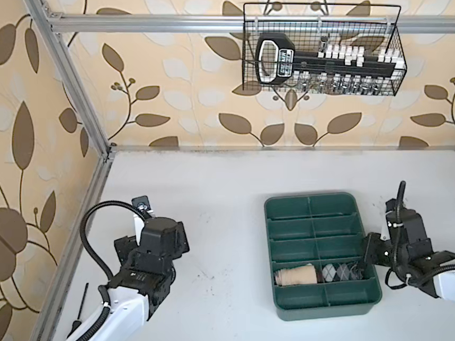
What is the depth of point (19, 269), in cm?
86.3
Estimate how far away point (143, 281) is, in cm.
62.0
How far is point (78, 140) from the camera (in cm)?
114.5
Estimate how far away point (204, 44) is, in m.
0.990
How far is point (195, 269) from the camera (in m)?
0.969
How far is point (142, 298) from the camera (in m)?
0.584
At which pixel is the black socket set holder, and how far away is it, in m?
(277, 59), 0.849 m
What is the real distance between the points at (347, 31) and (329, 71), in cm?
14.1
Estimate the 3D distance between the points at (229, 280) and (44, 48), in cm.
72.9
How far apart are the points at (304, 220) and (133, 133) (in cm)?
61.9
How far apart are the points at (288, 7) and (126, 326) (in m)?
0.767
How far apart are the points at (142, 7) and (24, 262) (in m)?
0.651
